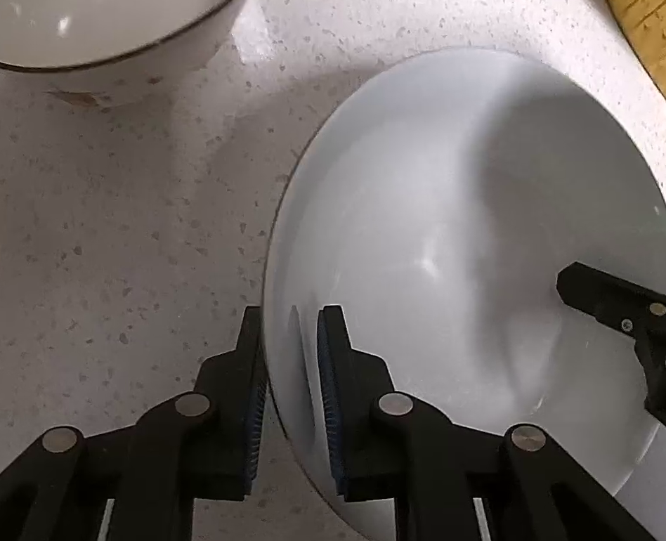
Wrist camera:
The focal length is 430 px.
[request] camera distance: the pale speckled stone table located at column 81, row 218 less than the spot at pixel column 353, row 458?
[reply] No.
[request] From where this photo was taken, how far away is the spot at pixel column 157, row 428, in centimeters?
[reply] Roughly 7.0 centimeters.
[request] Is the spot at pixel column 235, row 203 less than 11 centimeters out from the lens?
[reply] No.
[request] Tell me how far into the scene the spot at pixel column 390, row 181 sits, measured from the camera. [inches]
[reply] Roughly 6.3 inches.
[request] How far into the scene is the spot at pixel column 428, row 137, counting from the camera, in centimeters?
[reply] It's 15.7 centimeters away.
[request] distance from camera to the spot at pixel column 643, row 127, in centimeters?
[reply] Its depth is about 28.2 centimeters.
